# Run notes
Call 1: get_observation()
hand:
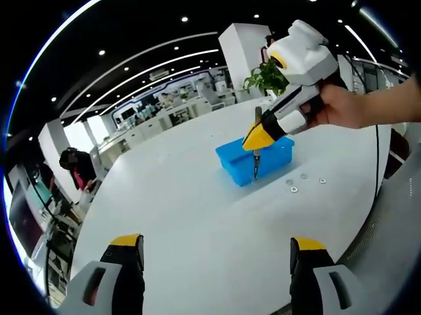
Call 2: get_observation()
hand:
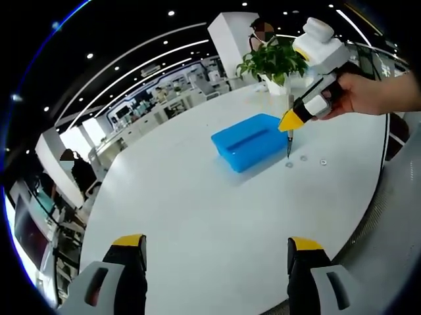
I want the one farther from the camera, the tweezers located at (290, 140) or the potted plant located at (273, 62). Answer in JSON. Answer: {"result": "potted plant"}
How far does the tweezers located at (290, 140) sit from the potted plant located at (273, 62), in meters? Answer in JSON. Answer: {"result_m": 0.5}
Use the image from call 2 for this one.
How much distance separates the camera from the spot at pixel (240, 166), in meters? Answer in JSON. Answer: {"result_m": 0.3}
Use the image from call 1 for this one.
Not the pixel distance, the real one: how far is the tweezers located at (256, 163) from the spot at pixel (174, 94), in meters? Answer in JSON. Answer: {"result_m": 5.3}
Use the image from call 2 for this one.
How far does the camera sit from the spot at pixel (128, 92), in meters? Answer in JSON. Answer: {"result_m": 3.7}
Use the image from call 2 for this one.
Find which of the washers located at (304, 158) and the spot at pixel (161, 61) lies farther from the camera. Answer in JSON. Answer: {"result": "spot at pixel (161, 61)"}
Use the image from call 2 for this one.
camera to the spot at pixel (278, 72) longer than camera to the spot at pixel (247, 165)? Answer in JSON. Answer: {"result": true}
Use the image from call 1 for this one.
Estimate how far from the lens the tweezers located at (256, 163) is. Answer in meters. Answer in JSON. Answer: {"result_m": 0.2}
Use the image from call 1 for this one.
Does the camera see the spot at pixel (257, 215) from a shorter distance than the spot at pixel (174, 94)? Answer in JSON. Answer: {"result": true}
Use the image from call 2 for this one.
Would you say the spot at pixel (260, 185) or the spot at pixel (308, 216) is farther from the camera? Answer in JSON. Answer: {"result": "spot at pixel (260, 185)"}
